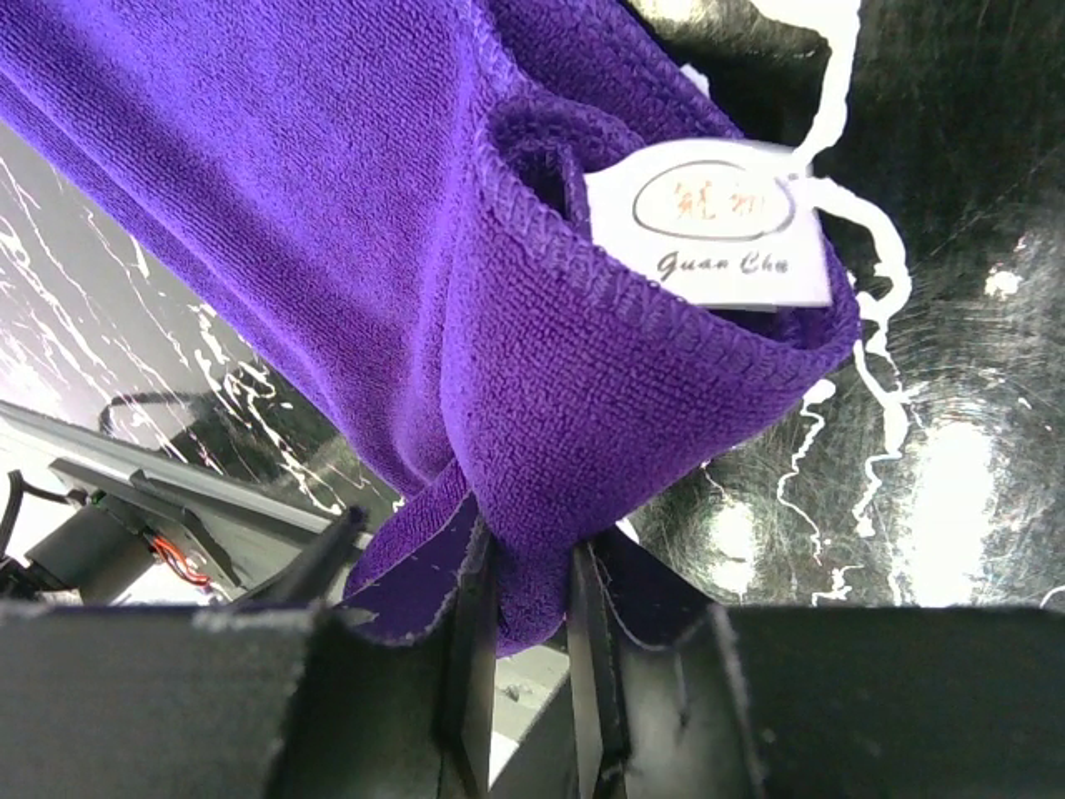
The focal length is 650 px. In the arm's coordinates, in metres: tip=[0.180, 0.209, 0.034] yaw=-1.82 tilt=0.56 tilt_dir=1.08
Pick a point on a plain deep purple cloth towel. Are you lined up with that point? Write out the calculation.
Plain deep purple cloth towel: pixel (353, 170)
Spot straight below the gripper: (576, 434)
Gap right in the image: about -0.055 m
Gap up in the image: about 0.058 m
Image right, in the arm's axes = (cos(yaw), sin(yaw)) = (cos(-1.82), sin(-1.82)) = (-0.247, -0.969)
Image up, in the arm's axes = (-sin(yaw), cos(yaw)) = (0.969, -0.247)
Move = gap right * image right + gap up * image up = -0.055 * (-0.247, -0.969) + 0.058 * (0.969, -0.247) = (0.070, 0.039) m
New position = tip + move = (0.180, 0.209) + (0.070, 0.039) = (0.250, 0.248) m
Distance to move = sqrt(0.070^2 + 0.039^2) = 0.080 m
Lined up (within 0.02 m)? 0.080 >= 0.02, so no
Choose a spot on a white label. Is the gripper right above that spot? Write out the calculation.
White label: pixel (701, 215)
Spot straight below the gripper: (576, 434)
Gap right in the image: about 0.028 m
Gap up in the image: about 0.073 m
Image right, in the arm's axes = (cos(yaw), sin(yaw)) = (cos(-1.82), sin(-1.82)) = (-0.247, -0.969)
Image up, in the arm's axes = (-sin(yaw), cos(yaw)) = (0.969, -0.247)
Move = gap right * image right + gap up * image up = 0.028 * (-0.247, -0.969) + 0.073 * (0.969, -0.247) = (0.064, -0.045) m
New position = tip + move = (0.180, 0.209) + (0.064, -0.045) = (0.244, 0.164) m
Distance to move = sqrt(0.064^2 + (-0.045)^2) = 0.078 m
Lined up (within 0.02 m)? 0.078 >= 0.02, so no
